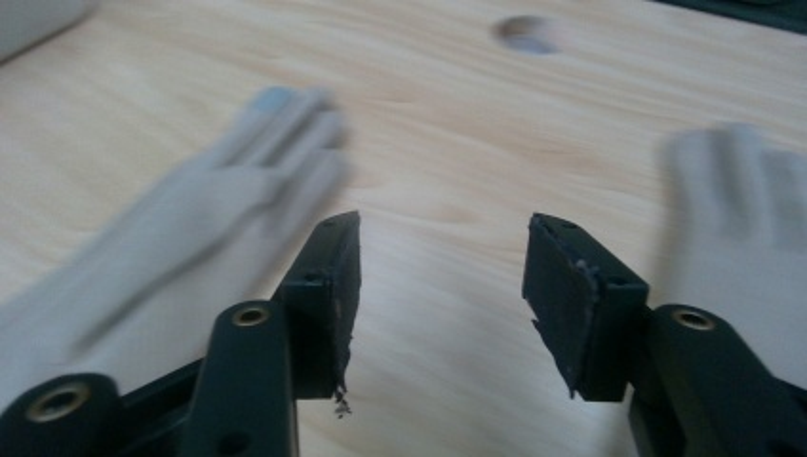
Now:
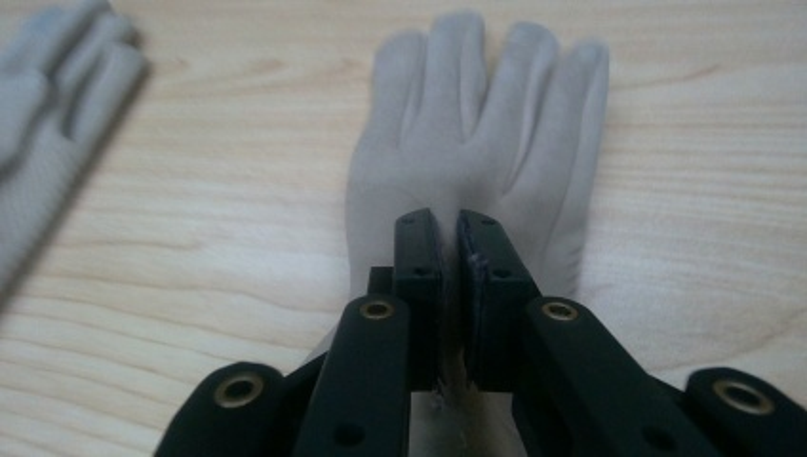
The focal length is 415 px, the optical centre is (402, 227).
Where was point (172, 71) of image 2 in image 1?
[365, 185]
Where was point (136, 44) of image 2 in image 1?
[340, 149]
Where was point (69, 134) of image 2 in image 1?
[272, 231]
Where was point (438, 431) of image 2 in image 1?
out of view
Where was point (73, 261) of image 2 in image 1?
hidden
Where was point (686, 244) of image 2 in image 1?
out of view
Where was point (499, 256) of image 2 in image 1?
on the gripper
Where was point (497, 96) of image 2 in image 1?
hidden
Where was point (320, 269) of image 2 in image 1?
out of view
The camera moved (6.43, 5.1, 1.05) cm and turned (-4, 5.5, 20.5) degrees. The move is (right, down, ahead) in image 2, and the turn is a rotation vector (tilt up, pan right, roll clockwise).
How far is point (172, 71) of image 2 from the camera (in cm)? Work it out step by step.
In image 1: (365, 185)
Lens distortion: small
Corrected for the turn = (365, 185) rotated by (4, -5.5, -20.5) degrees = (307, 178)
Disparity in x = 307 − 172 = 135 px
Pixels from centre = 307 − 402 = -95 px
Depth = (focal length × move right − pixels from centre × move ahead) / disparity = (415 × 6.43 − (-95) × 1.05) / 135 = (2668.45 − (-99.75)) / 135 = 2768.2 / 135 = 20.5 cm
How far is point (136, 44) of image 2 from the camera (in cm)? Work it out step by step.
In image 1: (340, 149)
Lens distortion: small
Corrected for the turn = (340, 149) rotated by (4, -5.5, -20.5) degrees = (268, 152)
Disparity in x = 268 − 136 = 132 px
Pixels from centre = 268 − 402 = -134 px
Depth = (focal length × move right − pixels from centre × move ahead) / disparity = (415 × 6.43 − (-134) × 1.05) / 132 = (2668.45 − (-140.7)) / 132 = 2809.15 / 132 = 21.3 cm
